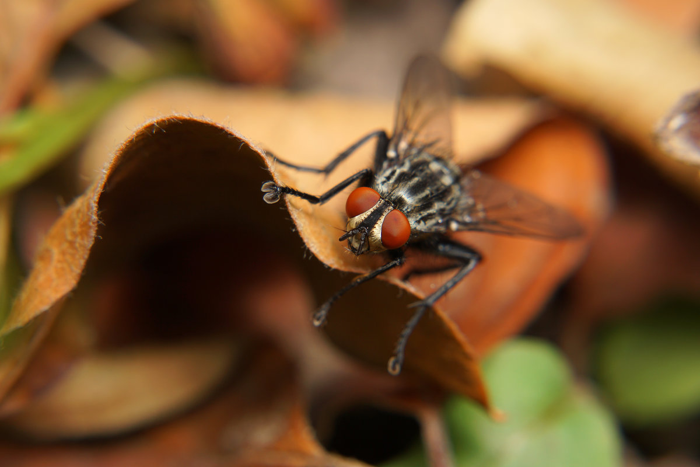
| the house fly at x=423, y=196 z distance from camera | 34 mm |
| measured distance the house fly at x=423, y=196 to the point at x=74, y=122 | 17 mm |
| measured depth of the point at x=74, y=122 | 38 mm |
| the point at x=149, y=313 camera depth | 38 mm |
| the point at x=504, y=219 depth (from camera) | 37 mm |
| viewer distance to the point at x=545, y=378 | 39 mm |
